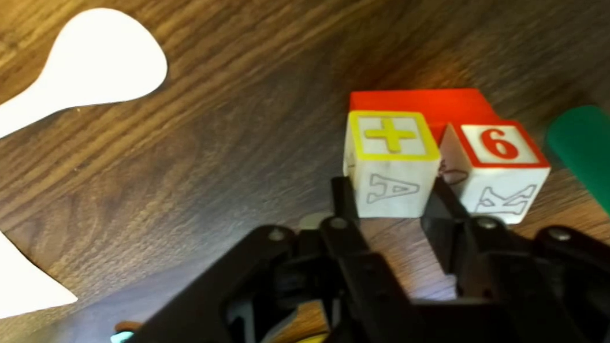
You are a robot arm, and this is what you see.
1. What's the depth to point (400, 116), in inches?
6.4 in
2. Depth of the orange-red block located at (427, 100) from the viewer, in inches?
7.3 in
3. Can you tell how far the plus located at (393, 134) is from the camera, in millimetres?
153 mm
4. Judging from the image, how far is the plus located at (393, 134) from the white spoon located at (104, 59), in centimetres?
11.5 cm
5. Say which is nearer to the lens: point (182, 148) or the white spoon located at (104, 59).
The white spoon located at (104, 59)
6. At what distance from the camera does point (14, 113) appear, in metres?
0.179 m
